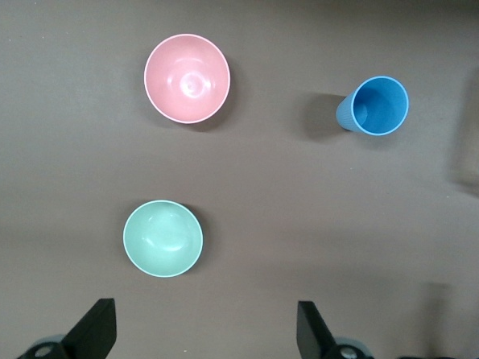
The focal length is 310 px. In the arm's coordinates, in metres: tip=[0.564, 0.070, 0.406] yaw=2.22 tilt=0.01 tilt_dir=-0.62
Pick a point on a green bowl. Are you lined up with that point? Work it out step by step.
Green bowl: at (162, 231)
Where the gripper would land: (224, 200)
Error right in the image ≈ -0.115 m
Error up in the image ≈ -0.056 m
Image right, in the arm's axes = (cos(yaw), sin(yaw)) = (cos(2.22), sin(2.22)) = (-0.605, 0.797)
Image up, in the arm's axes = (-sin(yaw), cos(yaw)) = (-0.797, -0.605)
Move = error right × image right + error up × image up = -0.115 × (-0.605, 0.797) + (-0.056) × (-0.797, -0.605) = (0.114, -0.058) m
Goal = tip + move = (0.564, 0.070) + (0.114, -0.058) = (0.678, 0.012) m
Distance to move = √(0.114² + (-0.058)²) = 0.128 m
Lined up (within 0.02 m)? 0.128 ≥ 0.02, so no
